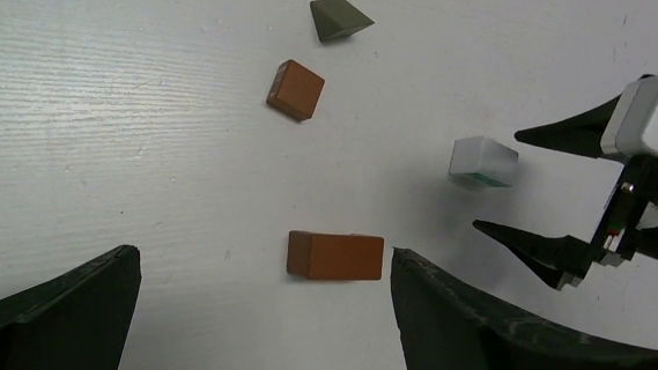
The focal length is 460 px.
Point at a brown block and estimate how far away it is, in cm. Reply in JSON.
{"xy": [317, 254], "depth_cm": 29.0}
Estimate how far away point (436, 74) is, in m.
0.372
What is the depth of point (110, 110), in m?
0.260
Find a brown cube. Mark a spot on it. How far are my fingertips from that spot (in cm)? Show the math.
Where the fingertips would meet: pixel (262, 258), depth ≈ 14.9 cm
Brown cube: pixel (294, 95), depth ≈ 29.8 cm
Forward = object depth - fingertip depth = 29.8 - 14.9 = 14.9 cm
Right of the fingertips ≈ 1.5 cm
Down from the fingertips ≈ -9.0 cm
Distance = sqrt(forward^2 + right^2 + down^2) = sqrt(14.9^2 + 1.5^2 + (-9.0)^2) = 17.5 cm
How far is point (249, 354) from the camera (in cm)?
30.3
